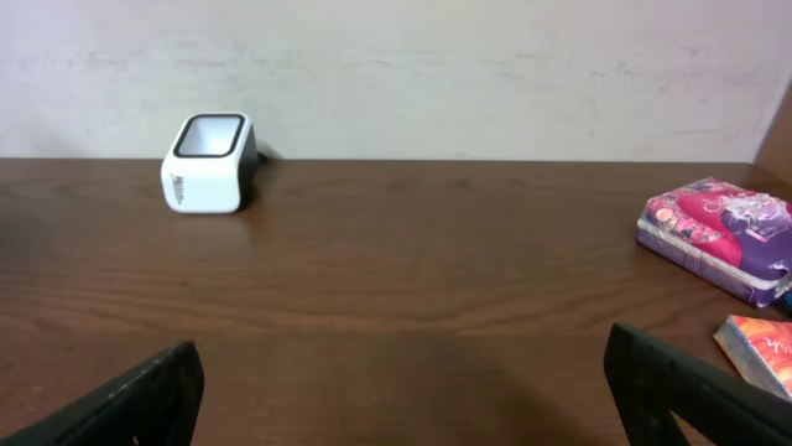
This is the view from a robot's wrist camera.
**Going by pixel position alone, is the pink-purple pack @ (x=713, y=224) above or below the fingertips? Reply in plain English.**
The pink-purple pack @ (x=713, y=224) appears above the fingertips in the image.

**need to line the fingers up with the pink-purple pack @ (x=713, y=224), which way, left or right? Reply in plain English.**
Right, no doubt.

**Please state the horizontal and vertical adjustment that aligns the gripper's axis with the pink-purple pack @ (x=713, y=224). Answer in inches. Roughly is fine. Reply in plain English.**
The gripper should go 11 inches to the right and 3 inches down.

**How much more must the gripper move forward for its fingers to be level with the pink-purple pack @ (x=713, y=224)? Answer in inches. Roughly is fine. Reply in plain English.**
Something like 10 inches.

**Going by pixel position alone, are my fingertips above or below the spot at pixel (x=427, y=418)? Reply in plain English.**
In the image, the fingertips are above the spot at pixel (x=427, y=418).

